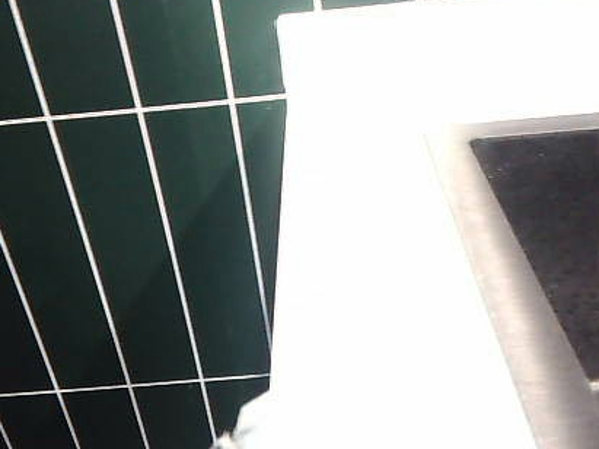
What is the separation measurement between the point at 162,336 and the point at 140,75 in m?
0.27

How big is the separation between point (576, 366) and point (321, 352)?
9.0cm

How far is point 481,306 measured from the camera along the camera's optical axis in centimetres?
26.6

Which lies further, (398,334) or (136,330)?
(136,330)

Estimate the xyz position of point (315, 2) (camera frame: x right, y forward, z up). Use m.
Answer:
(0.012, 0.508, 0.171)

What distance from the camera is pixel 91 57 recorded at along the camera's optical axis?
0.53 metres

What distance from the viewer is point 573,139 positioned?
401 mm

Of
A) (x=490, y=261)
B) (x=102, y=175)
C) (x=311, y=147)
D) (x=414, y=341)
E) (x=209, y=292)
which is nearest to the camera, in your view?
(x=414, y=341)

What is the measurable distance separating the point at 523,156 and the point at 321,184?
130mm

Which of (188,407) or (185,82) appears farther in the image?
(188,407)

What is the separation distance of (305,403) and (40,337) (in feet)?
1.73

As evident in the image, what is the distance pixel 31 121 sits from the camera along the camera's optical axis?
0.56 m

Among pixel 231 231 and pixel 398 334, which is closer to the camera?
pixel 398 334

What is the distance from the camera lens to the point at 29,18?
0.52 m

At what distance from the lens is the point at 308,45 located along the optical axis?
0.52 m

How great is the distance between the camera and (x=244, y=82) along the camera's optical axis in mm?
540

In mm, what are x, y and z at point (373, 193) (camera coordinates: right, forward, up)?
(40, 360, 17)

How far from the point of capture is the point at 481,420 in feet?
0.71

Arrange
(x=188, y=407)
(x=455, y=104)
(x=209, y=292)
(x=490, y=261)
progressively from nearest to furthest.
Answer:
(x=490, y=261) → (x=455, y=104) → (x=209, y=292) → (x=188, y=407)

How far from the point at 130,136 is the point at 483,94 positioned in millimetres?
291

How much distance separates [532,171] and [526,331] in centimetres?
18.5

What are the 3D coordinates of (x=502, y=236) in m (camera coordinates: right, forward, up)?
(0.094, 0.308, -0.006)

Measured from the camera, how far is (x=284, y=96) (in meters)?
0.55
